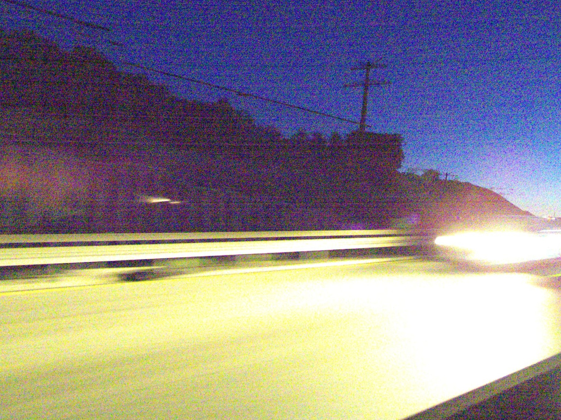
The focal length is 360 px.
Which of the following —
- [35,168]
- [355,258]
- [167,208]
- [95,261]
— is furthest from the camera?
[167,208]

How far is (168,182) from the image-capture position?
172ft

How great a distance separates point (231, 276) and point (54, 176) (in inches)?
1809

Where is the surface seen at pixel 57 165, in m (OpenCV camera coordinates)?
(-27.88, -5.30, 44.41)

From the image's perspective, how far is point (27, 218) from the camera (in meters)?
42.1

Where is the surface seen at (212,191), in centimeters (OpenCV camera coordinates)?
(-1063, -280, 5580)

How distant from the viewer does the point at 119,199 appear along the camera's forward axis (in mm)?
47916

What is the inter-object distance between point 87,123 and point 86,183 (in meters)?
20.4

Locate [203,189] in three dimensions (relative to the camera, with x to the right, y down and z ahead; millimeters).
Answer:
(-11840, -2986, 54934)

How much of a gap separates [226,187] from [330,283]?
170 ft

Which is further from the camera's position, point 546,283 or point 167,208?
point 167,208

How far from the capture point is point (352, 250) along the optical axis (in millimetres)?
12320

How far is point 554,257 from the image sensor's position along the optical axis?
11168 mm

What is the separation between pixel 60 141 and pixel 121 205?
19.3m

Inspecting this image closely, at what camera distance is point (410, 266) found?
33.4ft

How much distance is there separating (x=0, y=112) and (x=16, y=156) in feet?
64.7

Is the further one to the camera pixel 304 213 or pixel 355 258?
pixel 304 213

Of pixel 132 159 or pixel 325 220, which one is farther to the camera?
pixel 325 220

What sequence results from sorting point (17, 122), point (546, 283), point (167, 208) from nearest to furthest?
point (546, 283) < point (167, 208) < point (17, 122)

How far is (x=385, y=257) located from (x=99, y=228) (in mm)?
43903

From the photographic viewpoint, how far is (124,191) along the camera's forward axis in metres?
48.3

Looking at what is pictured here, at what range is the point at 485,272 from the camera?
9.35m

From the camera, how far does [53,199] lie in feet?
145
